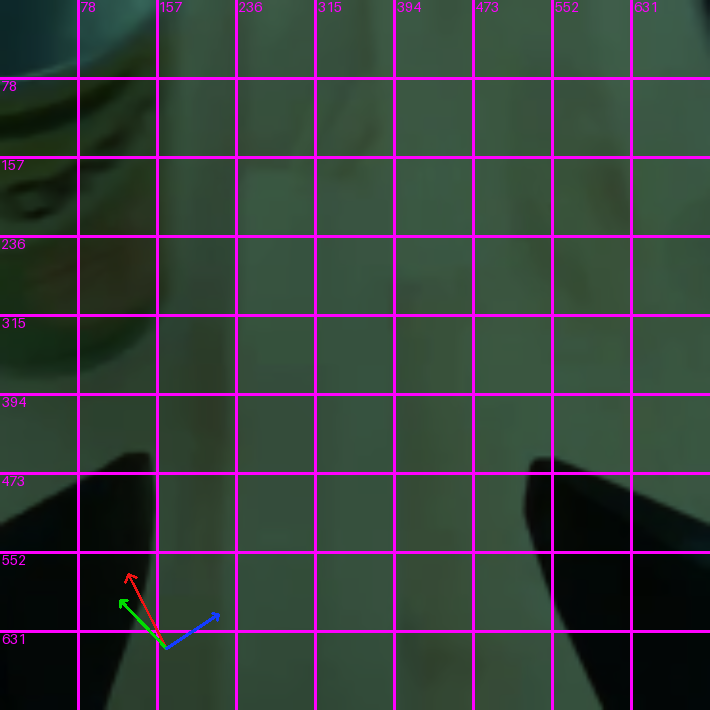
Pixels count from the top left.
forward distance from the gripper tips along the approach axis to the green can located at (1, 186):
1.4 cm
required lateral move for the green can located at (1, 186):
Left
